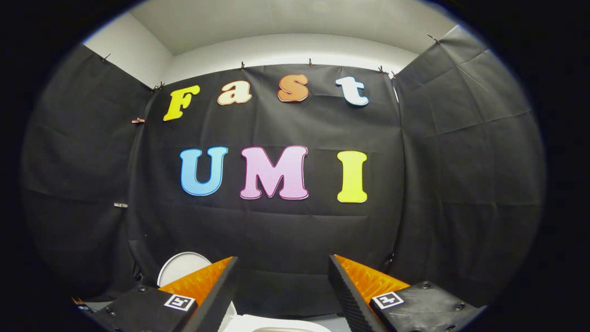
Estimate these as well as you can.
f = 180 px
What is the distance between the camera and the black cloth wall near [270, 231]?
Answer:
81.7 centimetres
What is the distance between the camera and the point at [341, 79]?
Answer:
110.6 centimetres
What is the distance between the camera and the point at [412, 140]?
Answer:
90.1 centimetres
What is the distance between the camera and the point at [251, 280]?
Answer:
74.0 centimetres
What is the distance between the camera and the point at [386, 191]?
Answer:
88.2 centimetres
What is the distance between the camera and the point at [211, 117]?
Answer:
103.2 centimetres
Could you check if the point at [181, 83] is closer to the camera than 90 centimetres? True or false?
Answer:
false
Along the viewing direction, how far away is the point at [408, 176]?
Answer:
87.9 centimetres
